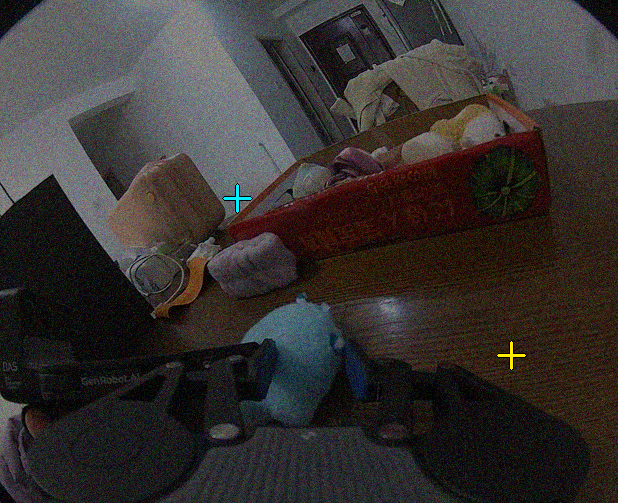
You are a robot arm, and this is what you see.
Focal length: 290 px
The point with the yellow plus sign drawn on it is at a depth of 12 centimeters.
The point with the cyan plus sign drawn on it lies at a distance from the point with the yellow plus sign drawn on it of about 338 centimeters.
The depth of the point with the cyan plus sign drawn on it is 320 centimeters.
